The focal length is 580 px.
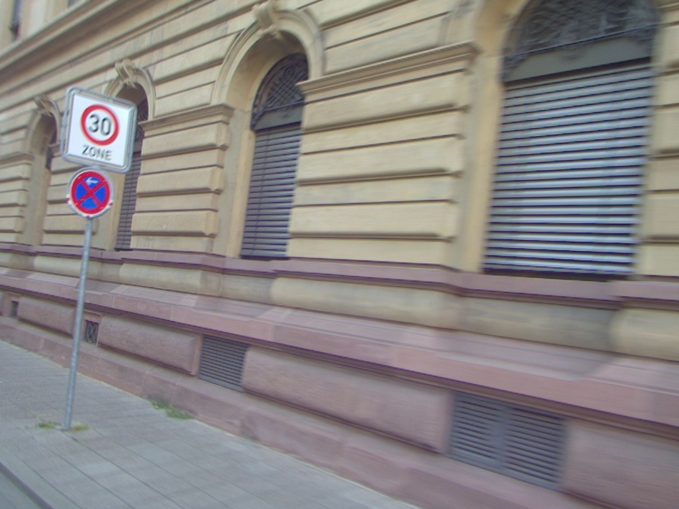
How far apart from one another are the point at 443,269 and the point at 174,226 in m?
4.03

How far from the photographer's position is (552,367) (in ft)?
14.4

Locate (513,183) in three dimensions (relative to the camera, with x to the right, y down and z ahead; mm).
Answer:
(1452, -570, 5161)

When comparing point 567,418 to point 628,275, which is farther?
point 628,275

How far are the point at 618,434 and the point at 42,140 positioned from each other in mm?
11632

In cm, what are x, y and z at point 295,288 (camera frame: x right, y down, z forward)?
(-45, 34, 585)

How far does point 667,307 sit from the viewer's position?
12.7ft

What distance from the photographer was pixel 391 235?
533cm

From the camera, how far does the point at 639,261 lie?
14.3ft

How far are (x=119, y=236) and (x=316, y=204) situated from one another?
4791 mm

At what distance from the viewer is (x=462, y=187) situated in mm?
5135

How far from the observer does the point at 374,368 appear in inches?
199

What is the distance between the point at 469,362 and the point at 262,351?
7.53ft

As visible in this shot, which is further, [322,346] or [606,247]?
[322,346]

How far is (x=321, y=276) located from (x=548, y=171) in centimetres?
216

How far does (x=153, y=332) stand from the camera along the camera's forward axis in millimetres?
7155

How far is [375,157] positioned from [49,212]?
749cm

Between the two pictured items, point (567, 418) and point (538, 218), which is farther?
point (538, 218)

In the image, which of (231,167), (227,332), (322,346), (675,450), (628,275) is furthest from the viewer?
(231,167)

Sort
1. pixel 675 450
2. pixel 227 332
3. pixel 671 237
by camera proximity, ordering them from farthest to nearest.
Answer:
pixel 227 332
pixel 671 237
pixel 675 450

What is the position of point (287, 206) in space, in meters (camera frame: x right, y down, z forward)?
(-0.64, -0.55, 6.92)

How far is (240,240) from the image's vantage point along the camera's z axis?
7.33 meters

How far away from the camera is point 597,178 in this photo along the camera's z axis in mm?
4736
